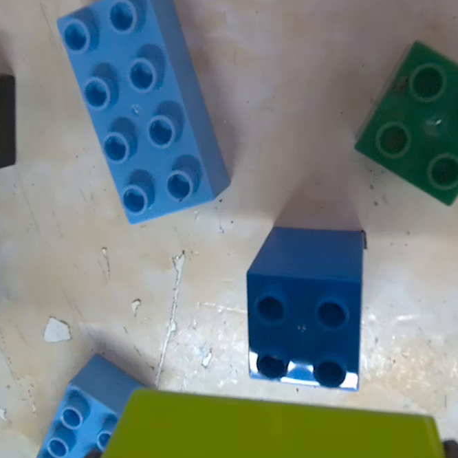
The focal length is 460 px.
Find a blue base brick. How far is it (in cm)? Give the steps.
Pixel: (302, 280)
Edges: (249, 306), (360, 310)
Apparent size = √((360 - 249)² + (310 - 306)²) = 111 px
Physical size ≈ 3.0 cm
Distance = focal length × physical size / apparent size = 460 × 3.0 / 111 = 12.4 cm
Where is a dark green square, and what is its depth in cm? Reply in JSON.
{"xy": [449, 123], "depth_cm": 12.8}
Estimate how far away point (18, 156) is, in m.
0.178
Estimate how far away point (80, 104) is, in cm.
16.8
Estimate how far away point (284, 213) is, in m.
0.163
